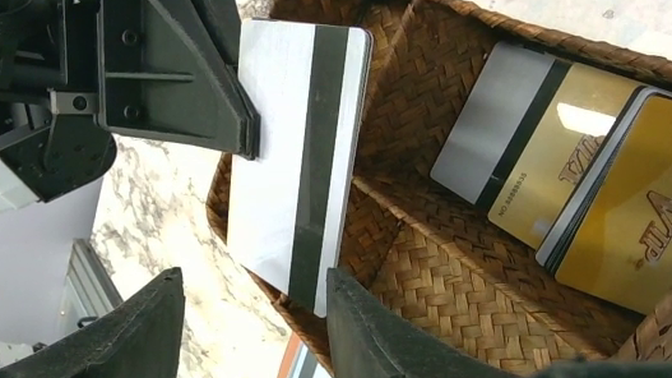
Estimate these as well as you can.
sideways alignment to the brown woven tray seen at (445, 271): 11.0cm to the right.
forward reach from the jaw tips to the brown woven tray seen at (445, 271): 8.5cm.
